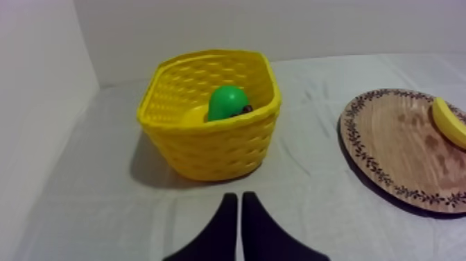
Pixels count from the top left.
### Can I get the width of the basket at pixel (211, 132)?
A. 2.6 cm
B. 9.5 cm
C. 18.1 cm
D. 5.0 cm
C.

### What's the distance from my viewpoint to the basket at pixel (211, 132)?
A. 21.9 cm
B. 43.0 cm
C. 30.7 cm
C.

